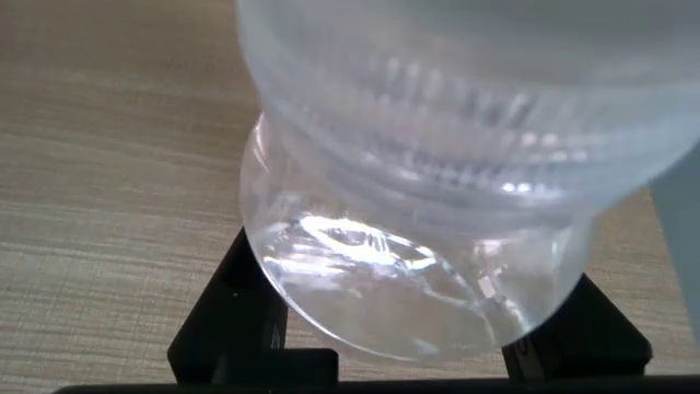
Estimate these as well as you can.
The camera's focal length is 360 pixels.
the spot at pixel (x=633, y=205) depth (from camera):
264 mm
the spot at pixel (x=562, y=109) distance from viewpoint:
236 mm
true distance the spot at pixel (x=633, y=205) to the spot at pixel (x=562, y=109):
99 mm
